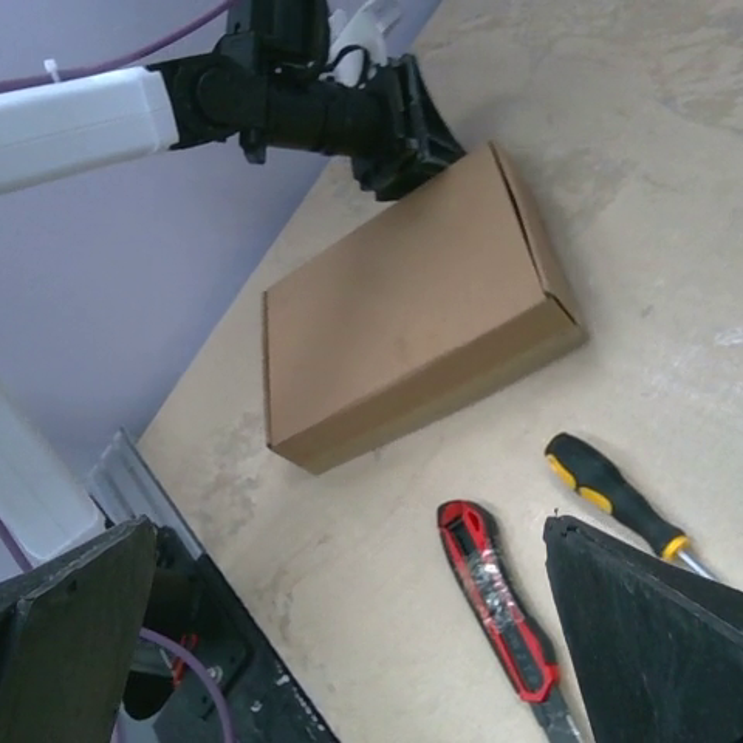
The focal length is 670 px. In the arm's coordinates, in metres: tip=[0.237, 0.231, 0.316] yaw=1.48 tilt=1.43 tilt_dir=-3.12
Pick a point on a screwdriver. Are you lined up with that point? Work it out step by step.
Screwdriver: pixel (595, 479)
Spot straight below the gripper: (707, 679)
Offset right in the picture ~ -0.029 m
Offset up in the picture ~ 0.113 m
Picture right, in the arm's axes = (cos(yaw), sin(yaw)) = (cos(1.48), sin(1.48)) = (0.091, 0.996)
Picture up, in the arm's axes = (-sin(yaw), cos(yaw)) = (-0.996, 0.091)
Move = offset right * picture right + offset up * picture up = -0.029 * (0.091, 0.996) + 0.113 * (-0.996, 0.091) = (-0.115, -0.019) m
Target = tip + move = (0.237, 0.231) + (-0.115, -0.019) = (0.122, 0.212) m
Length of the move = sqrt((-0.115)**2 + (-0.019)**2) = 0.117 m
Lined up (within 0.02 m)? 0.117 >= 0.02, so no
